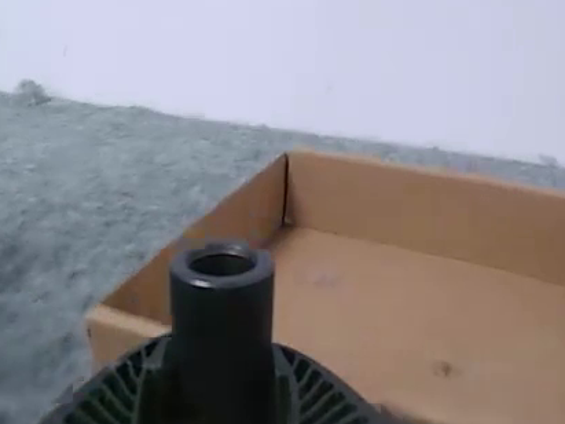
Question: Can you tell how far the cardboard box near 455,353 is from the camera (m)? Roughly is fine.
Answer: 0.25

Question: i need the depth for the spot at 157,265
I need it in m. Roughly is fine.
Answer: 0.23

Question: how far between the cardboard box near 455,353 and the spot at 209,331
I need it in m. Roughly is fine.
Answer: 0.17

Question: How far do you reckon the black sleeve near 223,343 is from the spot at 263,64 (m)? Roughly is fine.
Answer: 0.43

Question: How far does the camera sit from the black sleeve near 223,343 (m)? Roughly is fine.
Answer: 0.11

